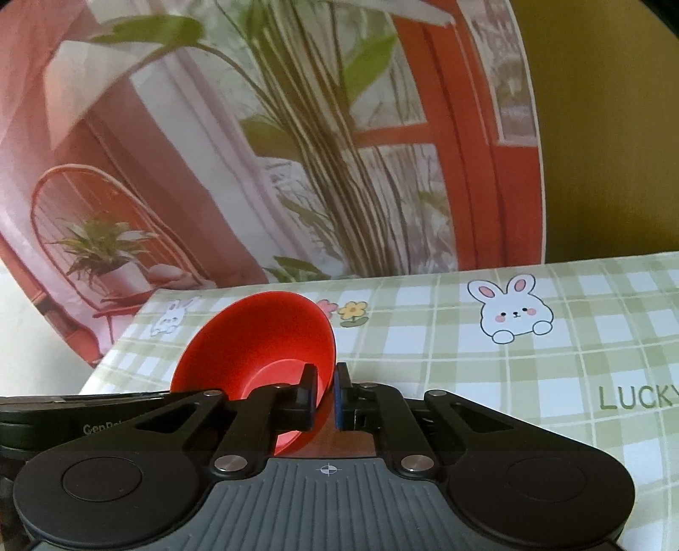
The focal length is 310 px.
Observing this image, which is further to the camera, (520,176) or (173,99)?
(173,99)

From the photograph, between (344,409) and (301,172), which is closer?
(344,409)

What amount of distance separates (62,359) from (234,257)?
953 millimetres

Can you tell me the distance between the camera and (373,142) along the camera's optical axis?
287mm

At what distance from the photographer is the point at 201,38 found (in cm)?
22.5

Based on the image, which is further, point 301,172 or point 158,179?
point 158,179

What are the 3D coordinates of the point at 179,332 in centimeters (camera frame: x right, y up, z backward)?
(-21.1, -5.6, -42.4)

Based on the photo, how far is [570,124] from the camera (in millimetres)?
201

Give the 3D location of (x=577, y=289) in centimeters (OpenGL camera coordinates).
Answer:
(25.1, 0.4, -24.0)

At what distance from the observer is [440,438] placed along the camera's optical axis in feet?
0.23

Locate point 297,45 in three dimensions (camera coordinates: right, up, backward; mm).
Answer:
(-25, 230, -226)

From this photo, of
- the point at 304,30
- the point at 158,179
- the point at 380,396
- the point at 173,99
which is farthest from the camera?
the point at 158,179

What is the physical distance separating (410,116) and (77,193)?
526 mm

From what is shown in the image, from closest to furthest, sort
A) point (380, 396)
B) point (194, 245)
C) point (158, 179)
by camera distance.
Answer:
point (380, 396) → point (158, 179) → point (194, 245)

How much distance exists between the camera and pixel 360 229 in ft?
1.24

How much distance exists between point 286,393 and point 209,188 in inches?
14.04

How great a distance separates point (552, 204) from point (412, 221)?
0.16m

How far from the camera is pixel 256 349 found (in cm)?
20.0

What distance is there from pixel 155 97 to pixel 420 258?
37.9 centimetres

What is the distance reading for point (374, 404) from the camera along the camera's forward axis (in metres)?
0.09

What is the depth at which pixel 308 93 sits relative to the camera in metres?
0.26

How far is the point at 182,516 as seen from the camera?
0.04 meters

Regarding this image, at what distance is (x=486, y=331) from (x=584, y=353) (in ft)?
0.31
